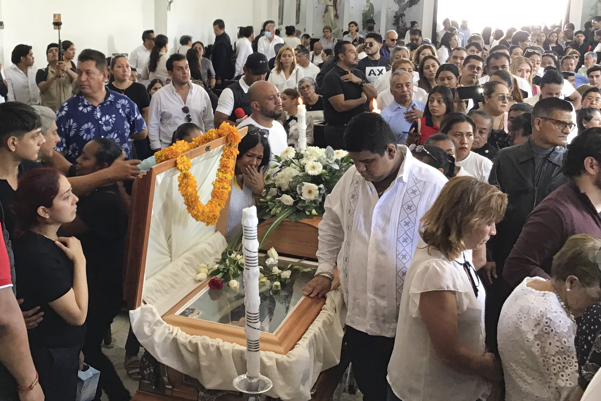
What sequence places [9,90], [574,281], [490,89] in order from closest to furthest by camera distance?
1. [574,281]
2. [490,89]
3. [9,90]

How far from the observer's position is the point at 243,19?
51.3 ft

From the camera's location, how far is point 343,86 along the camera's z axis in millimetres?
5548

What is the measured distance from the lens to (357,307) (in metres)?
2.48

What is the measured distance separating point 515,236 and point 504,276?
61 cm

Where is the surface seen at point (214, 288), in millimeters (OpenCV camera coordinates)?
(-387, 396, 2684)

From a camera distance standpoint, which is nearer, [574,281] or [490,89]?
[574,281]

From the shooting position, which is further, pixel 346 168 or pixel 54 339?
pixel 346 168

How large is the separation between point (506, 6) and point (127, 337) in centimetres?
1705

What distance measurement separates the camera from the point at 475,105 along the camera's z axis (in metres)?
5.07

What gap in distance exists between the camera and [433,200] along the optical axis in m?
2.40

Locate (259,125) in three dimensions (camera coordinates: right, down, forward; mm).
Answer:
(-281, -520, 4100)

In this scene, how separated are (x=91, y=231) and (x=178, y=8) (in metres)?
10.2

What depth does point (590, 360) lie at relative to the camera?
148 centimetres

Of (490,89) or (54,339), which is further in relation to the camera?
(490,89)

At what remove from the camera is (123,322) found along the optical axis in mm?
4026

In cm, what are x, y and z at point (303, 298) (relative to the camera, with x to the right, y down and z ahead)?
(1, 43, 264)

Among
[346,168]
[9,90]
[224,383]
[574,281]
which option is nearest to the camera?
[574,281]

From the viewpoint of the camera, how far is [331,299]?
2618mm

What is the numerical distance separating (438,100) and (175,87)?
2.39 metres

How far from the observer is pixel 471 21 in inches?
700

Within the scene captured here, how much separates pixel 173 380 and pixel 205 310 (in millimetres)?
314

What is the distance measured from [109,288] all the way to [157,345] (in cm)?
87
